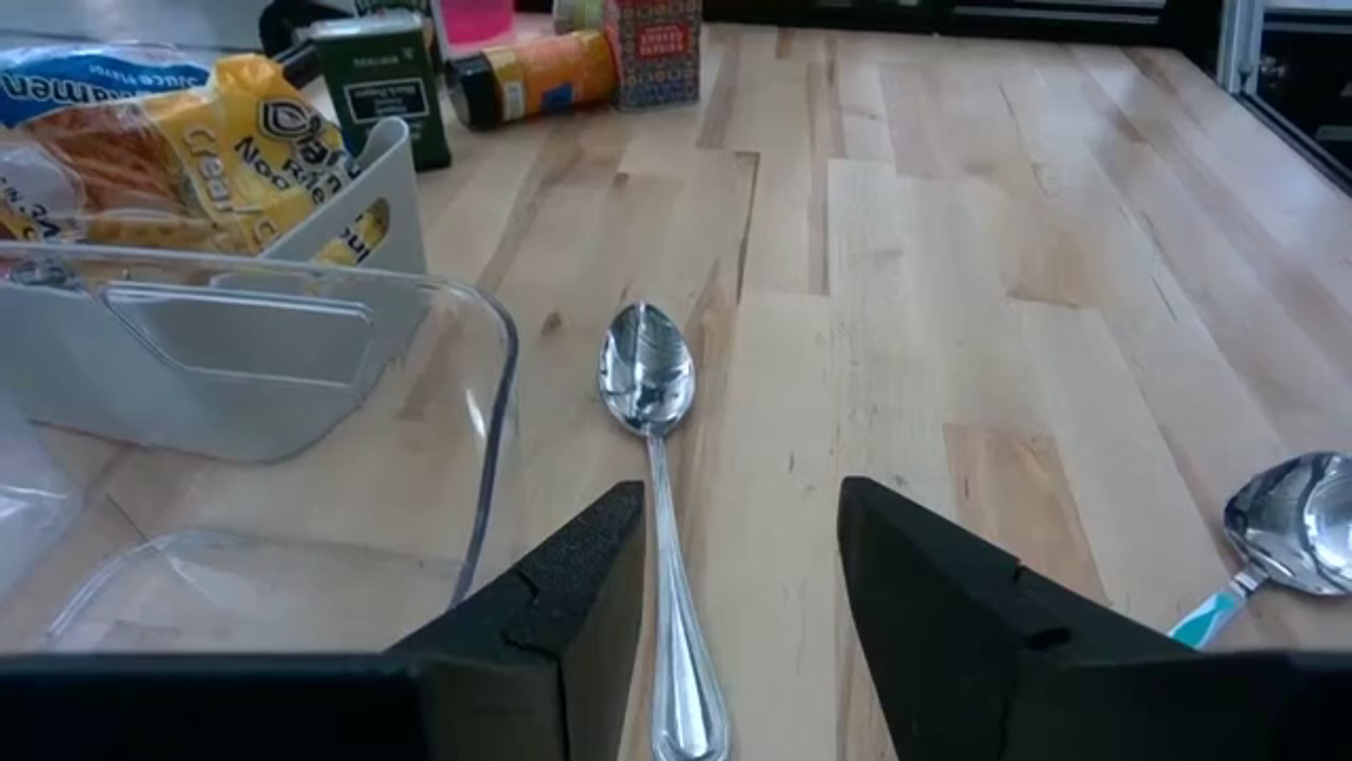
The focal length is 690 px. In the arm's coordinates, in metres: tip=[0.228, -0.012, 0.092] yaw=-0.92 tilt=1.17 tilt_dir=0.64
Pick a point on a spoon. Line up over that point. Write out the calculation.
Spoon: at (645, 373)
Spot straight below the gripper: (715, 749)
Gap right in the picture ≈ -0.024 m
Gap up in the picture ≈ 0.134 m
Picture right, in the arm's axes = (cos(yaw), sin(yaw)) = (cos(-0.92), sin(-0.92)) = (0.606, -0.796)
Picture up, in the arm's axes = (-sin(yaw), cos(yaw)) = (0.796, 0.606)
Move = gap right × picture right + gap up × picture up = -0.024 × (0.606, -0.796) + 0.134 × (0.796, 0.606) = (0.092, 0.100) m
Goal = tip + move = (0.228, -0.012) + (0.092, 0.100) = (0.320, 0.088) m
Distance to move = √(0.092² + 0.100²) = 0.136 m
Lined up before moving (within 0.02 m)? 0.136 ≥ 0.02, so no
